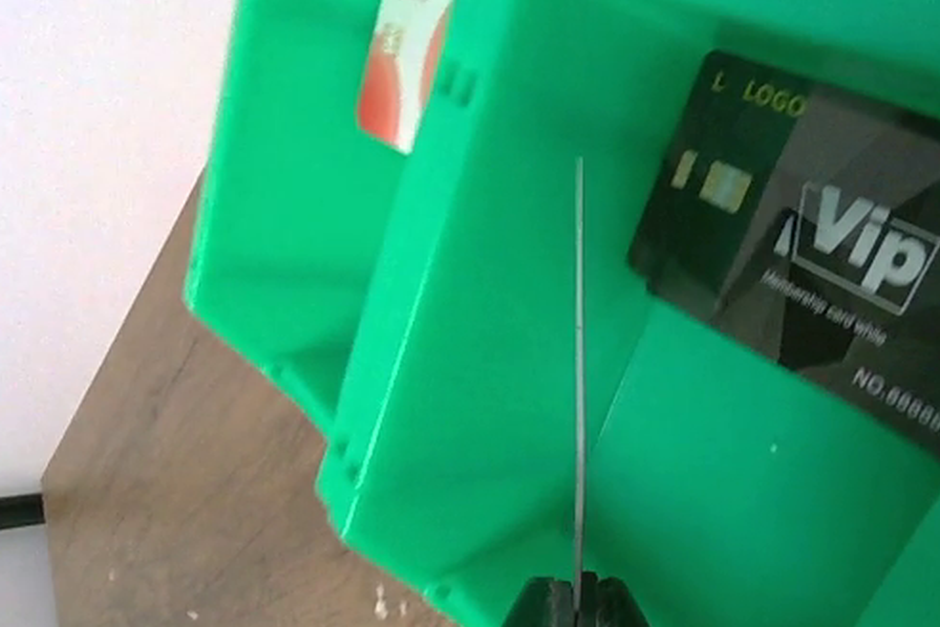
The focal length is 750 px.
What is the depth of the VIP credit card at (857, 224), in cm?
14.3
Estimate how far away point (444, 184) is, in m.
0.15
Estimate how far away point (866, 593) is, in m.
0.17
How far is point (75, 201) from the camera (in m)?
0.44
